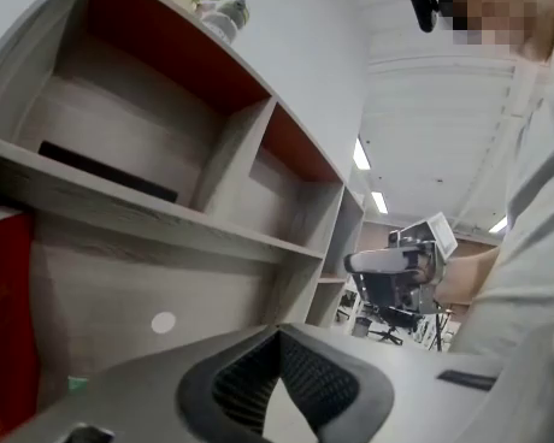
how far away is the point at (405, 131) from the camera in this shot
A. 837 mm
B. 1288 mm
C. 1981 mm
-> C. 1981 mm
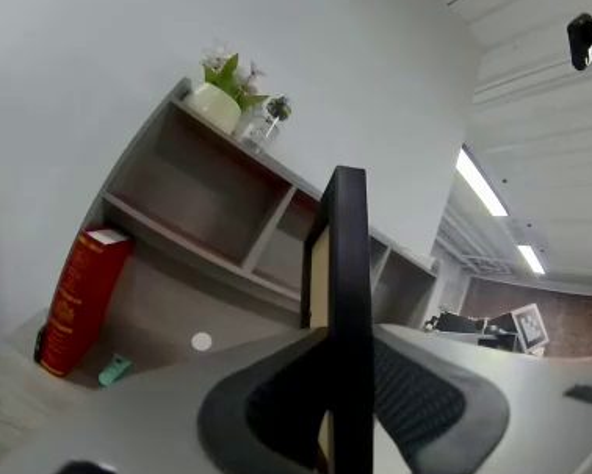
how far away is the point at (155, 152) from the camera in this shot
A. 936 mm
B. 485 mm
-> B. 485 mm
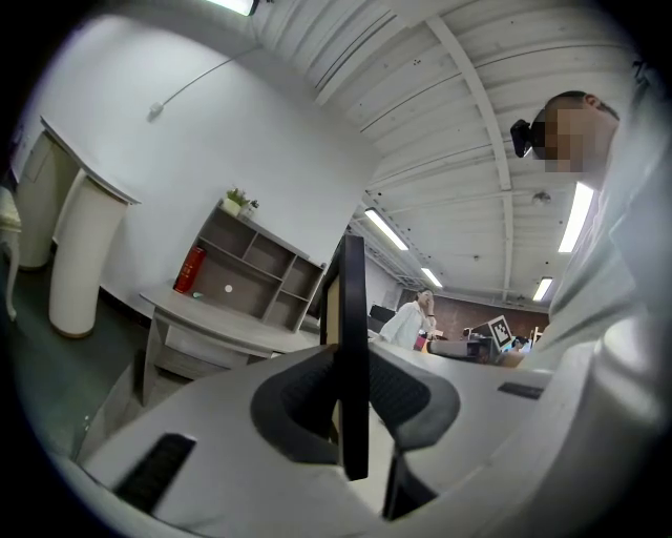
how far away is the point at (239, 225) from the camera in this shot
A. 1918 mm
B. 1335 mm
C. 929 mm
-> C. 929 mm
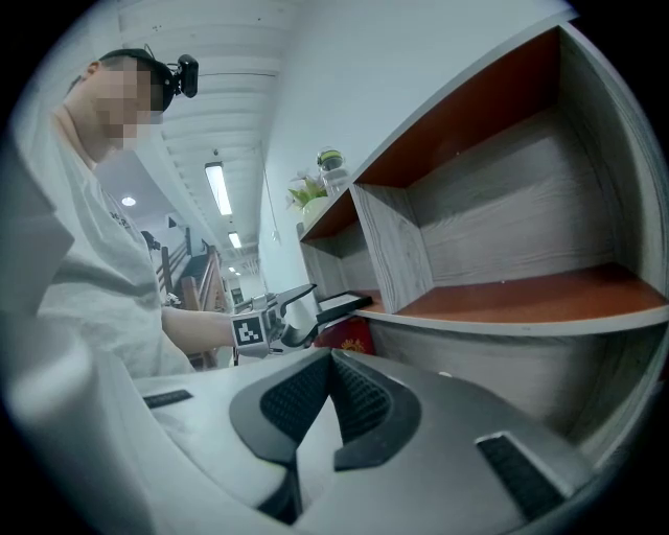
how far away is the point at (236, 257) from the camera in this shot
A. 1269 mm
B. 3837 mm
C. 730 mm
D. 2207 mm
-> B. 3837 mm
